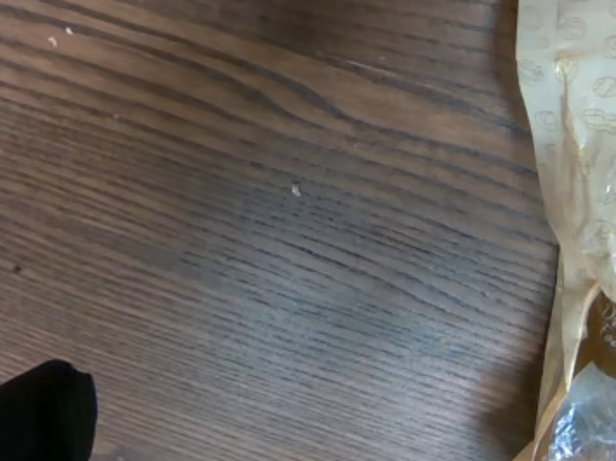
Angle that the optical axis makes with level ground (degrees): 62
